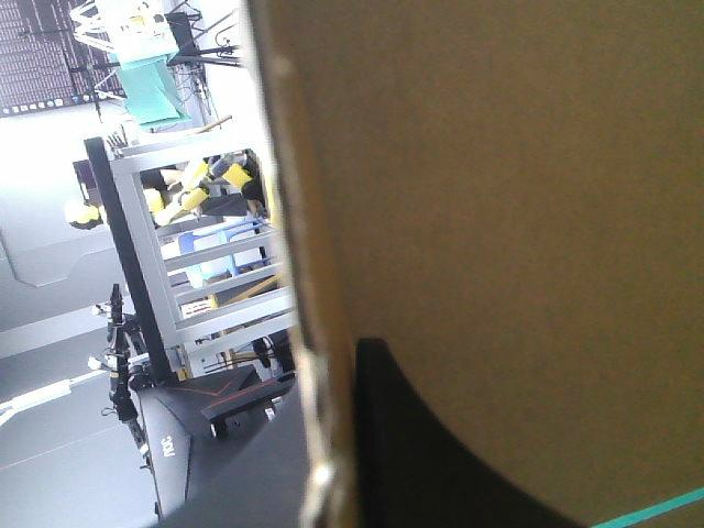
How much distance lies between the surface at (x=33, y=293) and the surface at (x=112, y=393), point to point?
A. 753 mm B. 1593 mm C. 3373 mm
C. 3373 mm
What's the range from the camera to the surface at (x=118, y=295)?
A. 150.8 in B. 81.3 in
B. 81.3 in
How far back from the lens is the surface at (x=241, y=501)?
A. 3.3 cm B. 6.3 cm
B. 6.3 cm
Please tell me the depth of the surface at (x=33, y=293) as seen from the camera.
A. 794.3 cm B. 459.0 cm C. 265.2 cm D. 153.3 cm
B. 459.0 cm
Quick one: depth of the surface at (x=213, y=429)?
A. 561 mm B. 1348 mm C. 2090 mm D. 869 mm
B. 1348 mm
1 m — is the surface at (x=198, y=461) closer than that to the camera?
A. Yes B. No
B. No
